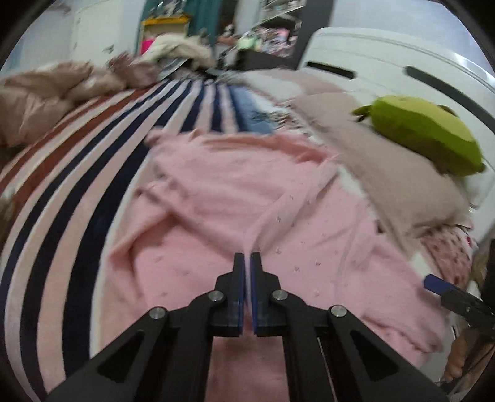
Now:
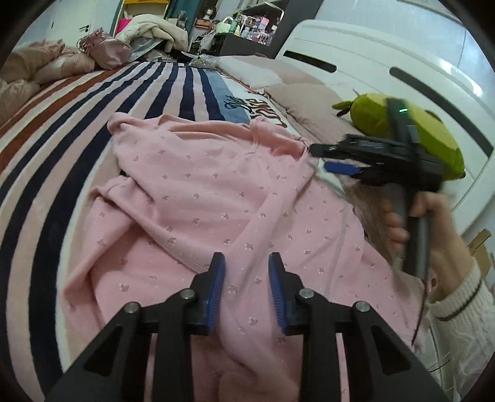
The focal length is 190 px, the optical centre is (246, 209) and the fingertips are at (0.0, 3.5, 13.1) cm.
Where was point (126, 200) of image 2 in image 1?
[165, 195]
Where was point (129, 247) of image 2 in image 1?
[166, 230]
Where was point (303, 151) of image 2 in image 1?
[324, 157]
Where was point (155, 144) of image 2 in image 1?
[189, 154]
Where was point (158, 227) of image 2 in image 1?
[191, 215]
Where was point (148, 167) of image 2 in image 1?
[184, 171]
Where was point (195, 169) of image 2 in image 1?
[223, 173]
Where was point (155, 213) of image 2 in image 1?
[189, 206]
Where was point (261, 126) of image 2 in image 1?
[284, 137]
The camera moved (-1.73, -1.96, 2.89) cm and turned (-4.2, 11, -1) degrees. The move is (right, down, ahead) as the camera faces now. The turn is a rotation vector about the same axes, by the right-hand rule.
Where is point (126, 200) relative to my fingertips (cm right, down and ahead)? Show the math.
In image 1: (165, 195)
Lens distortion: large, but it has little effect on this depth
Without the rotation = (165, 195) rotated by (4.2, -11, 1) degrees = (117, 177)
Parallax in y = 177 - 200 = -23 px
Pixels from centre = 177 - 209 = -32 px
Depth = (focal length * move down - pixels from centre * move ahead) / parallax = (190 * (-1.96) - (-32) * 2.89) / (-23) = (-372.4 - (-92.48)) / (-23) = -279.92 / (-23) = 12.2 cm
Right of the camera ≈ -9.0 cm
Down from the camera ≈ -0.6 cm
Offset = (right, down, depth) - fingertips = (-9.0, -0.6, 12.2) - (0.0, 3.5, 13.1) = (-9.0, -4.1, -0.9) cm
Would closing now pinch that exact spot? no
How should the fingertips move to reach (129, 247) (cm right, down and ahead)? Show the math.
In image 1: (166, 230)
Lens distortion: too large to triangulate
Estimated depth ≈ 11.9 cm
Right of the camera ≈ -8.7 cm
Down from the camera ≈ 2.9 cm
Offset = (right, down, depth) - fingertips = (-8.7, 2.9, 11.9) - (0.0, 3.5, 13.1) = (-8.7, -0.6, -1.2) cm
Would closing now pinch that exact spot? no
